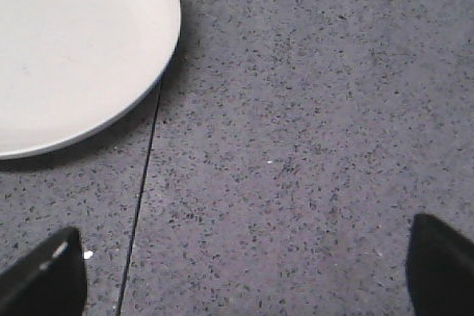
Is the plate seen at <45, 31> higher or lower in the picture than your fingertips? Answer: higher
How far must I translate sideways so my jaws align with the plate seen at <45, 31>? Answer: 13.8 cm to the left
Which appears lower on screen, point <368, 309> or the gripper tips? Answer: point <368, 309>
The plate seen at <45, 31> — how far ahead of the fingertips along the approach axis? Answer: 25.8 cm
